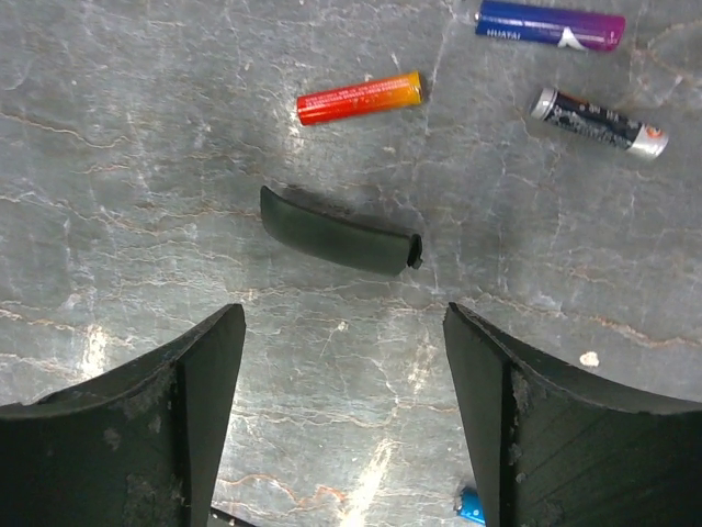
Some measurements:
What is the real-world size of the dark battery at [554, 107] at its longest (m)? Roughly is fine.

0.04

Checking: how far is the red-orange battery at [396, 92] from my camera right now (m)? Roughly is fine.

0.14

Work out how far the blue-purple battery at [564, 27] is from the dark battery at [554, 107]. Report lengths in m. Roughly is fine.

0.02

What's the range from the camera to the dark battery at [554, 107] (m)? Roughly is fine.

0.14

the depth at the curved black battery cover at [337, 240] (m)? Roughly is fine.

0.16

Range to the blue-purple battery at [564, 27] (m)? Roughly is fine.

0.13

